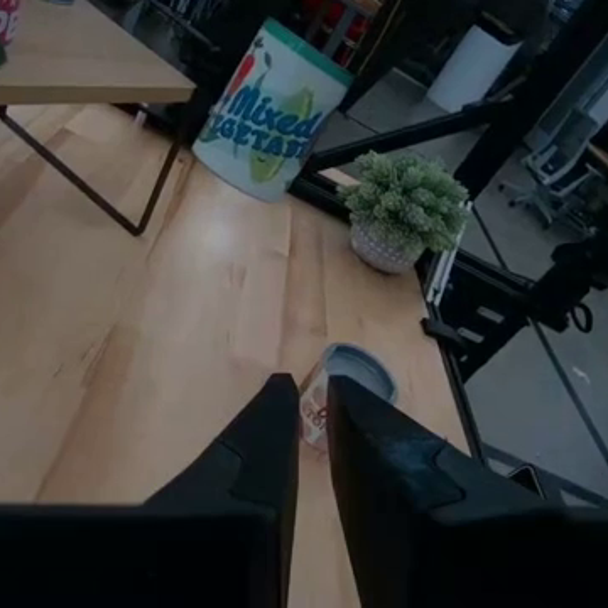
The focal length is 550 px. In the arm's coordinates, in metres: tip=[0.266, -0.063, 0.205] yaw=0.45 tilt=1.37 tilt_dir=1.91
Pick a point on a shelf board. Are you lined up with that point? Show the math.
Shelf board: pixel (80, 61)
Going straight down, the gripper lands: below the picture
Error right in the picture ≈ -0.126 m
Error up in the picture ≈ 0.296 m
Picture right, in the arm's axes = (cos(yaw), sin(yaw)) = (cos(0.45), sin(0.45)) = (0.900, 0.435)
Picture up, in the arm's axes = (-sin(yaw), cos(yaw)) = (-0.435, 0.900)
Move = error right × picture right + error up × picture up = -0.126 × (0.900, 0.435) + 0.296 × (-0.435, 0.900) = (-0.242, 0.212) m
Goal = tip + move = (0.266, -0.063) + (-0.242, 0.212) = (0.024, 0.149) m
Length of the move = √((-0.242)² + 0.212²) = 0.322 m
Lined up (within 0.02 m)? 0.322 ≥ 0.02, so no
